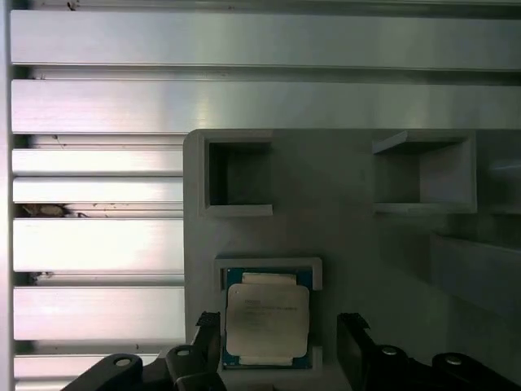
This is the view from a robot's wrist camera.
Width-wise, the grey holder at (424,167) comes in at 51 mm.
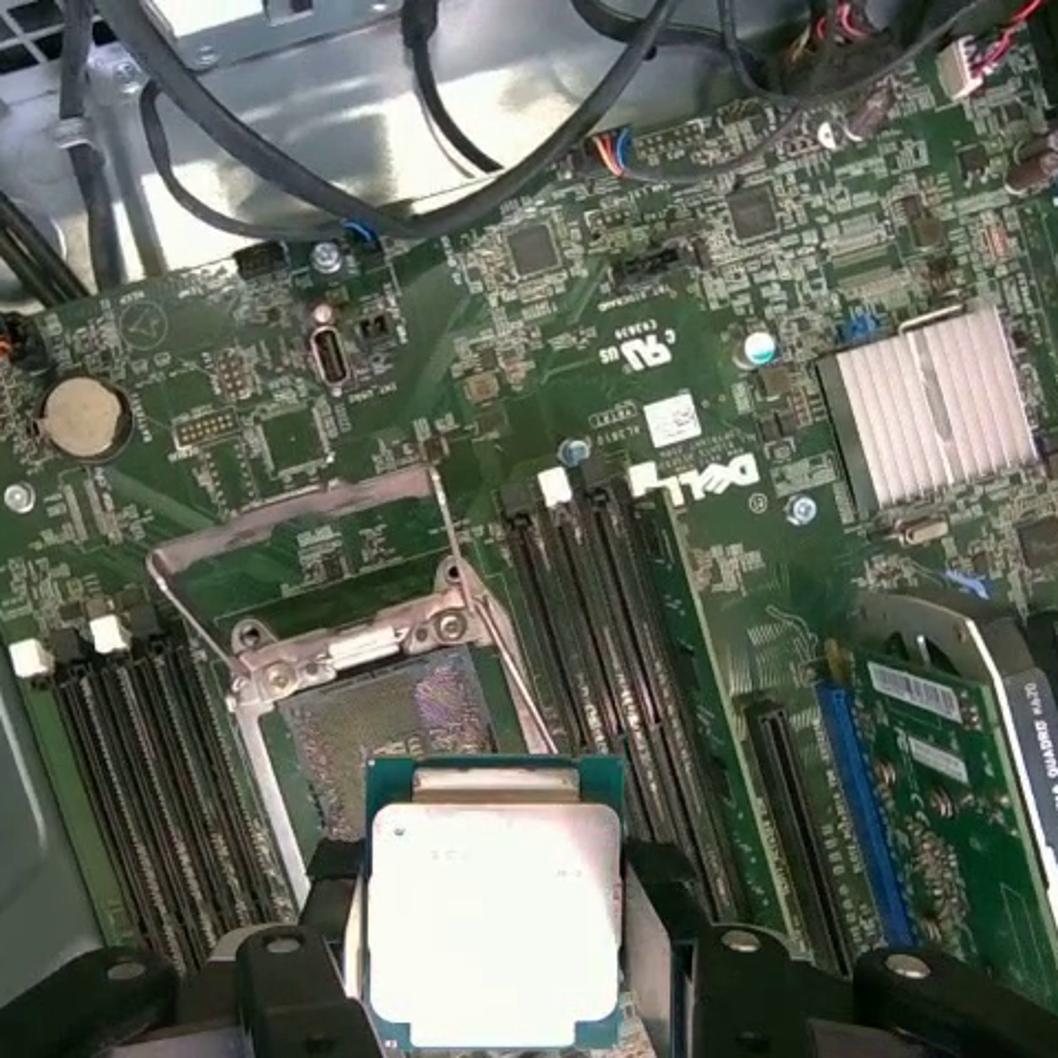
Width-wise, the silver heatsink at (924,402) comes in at 46 mm.
